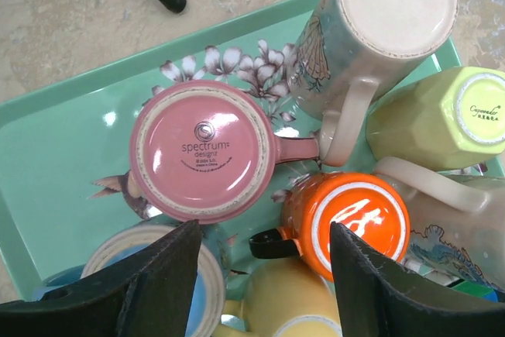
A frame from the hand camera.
If the arm swaps the places of the cream mug at (287, 311) and the pink mug at (207, 149), which way does the cream mug at (287, 311) travel in the image, left or right? Answer in JSON.
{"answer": "left"}
If the pink mug at (207, 149) stays put and the cream mug at (287, 311) is nudged so they touch, which way is the cream mug at (287, 311) nudged, left or right, as the camera sees it? Answer in JSON.
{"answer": "left"}
